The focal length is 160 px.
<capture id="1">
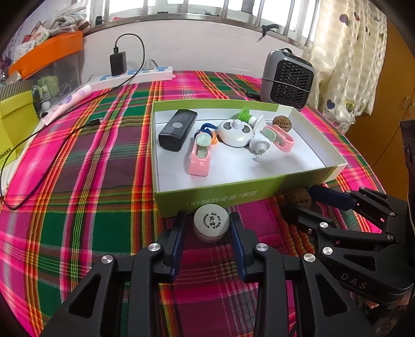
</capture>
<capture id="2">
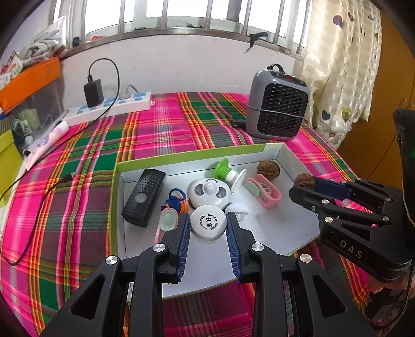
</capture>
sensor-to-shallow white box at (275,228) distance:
166 millimetres
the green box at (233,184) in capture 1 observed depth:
111 millimetres
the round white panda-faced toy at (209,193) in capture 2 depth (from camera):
167 millimetres
